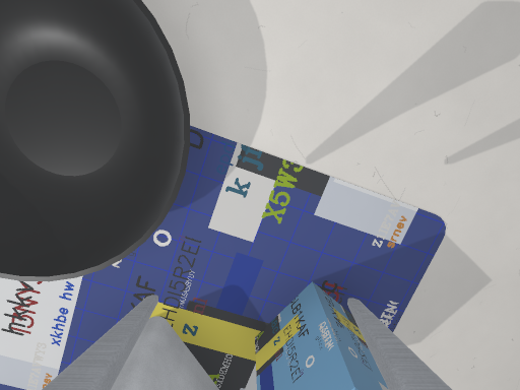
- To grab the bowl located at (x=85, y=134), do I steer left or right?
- left
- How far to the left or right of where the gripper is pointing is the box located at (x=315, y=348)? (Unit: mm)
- right 35 mm
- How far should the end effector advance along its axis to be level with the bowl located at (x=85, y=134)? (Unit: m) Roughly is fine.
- 0.08 m
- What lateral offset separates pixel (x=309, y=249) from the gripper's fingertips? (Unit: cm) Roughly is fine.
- right 4 cm
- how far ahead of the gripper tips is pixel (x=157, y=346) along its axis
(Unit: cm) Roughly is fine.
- 7 cm
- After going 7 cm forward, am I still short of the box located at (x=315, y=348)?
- no
